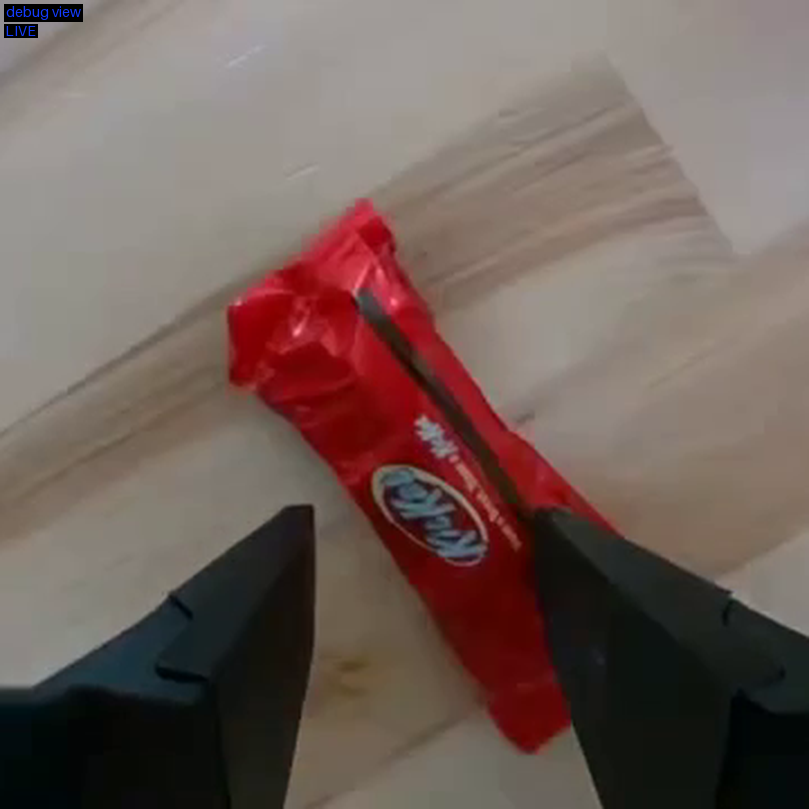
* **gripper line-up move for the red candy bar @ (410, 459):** left: 0cm, up: 1cm
